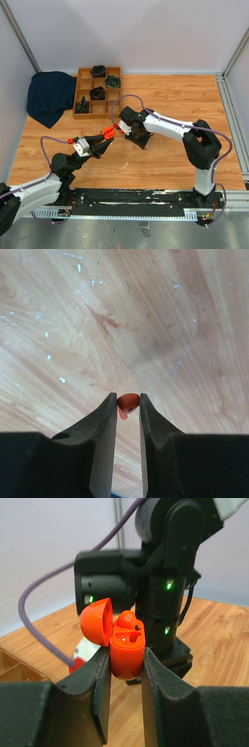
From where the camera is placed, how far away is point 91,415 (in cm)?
10.1

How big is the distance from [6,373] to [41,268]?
0.322 ft

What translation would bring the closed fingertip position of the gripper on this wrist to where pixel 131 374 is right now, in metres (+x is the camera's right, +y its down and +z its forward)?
(0.003, -0.017, 0.028)

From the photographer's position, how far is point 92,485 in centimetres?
6.7

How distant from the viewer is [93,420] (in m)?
0.094

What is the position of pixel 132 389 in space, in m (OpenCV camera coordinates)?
(0.008, 0.015, 0.191)

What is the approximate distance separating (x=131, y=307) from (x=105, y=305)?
0.017 meters

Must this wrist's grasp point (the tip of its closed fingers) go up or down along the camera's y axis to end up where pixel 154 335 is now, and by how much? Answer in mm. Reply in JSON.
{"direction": "up", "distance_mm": 47}

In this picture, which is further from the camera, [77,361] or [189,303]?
[77,361]

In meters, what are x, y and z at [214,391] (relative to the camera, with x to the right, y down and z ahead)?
(0.089, 0.018, 0.192)

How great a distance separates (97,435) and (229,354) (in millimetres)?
135

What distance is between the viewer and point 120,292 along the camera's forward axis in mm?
127

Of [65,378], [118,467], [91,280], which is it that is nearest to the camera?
[91,280]

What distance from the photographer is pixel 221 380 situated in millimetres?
183

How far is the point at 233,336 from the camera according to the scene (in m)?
0.149

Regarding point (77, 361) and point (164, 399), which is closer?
point (77, 361)

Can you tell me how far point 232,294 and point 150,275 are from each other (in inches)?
2.22

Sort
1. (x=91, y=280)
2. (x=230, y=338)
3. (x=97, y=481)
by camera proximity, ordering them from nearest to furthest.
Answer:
(x=97, y=481), (x=91, y=280), (x=230, y=338)

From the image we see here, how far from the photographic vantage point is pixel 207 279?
12.0 centimetres

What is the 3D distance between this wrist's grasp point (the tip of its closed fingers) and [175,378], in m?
0.055

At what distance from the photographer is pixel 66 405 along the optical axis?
0.677ft

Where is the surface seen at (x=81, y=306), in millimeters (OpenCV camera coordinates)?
(-28, -44, 134)

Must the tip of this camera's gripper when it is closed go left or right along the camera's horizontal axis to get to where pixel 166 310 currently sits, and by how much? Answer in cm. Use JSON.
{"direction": "right", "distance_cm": 2.5}

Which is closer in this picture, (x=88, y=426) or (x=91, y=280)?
(x=88, y=426)

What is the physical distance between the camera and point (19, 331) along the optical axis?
14.7cm

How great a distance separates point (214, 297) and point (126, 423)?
0.158 metres
